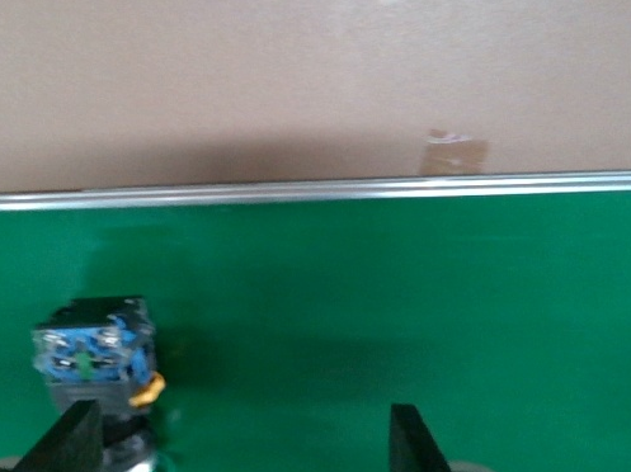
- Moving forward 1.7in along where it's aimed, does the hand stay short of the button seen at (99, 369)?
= No.
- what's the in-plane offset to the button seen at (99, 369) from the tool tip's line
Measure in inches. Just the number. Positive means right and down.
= [-2.2, -0.4]
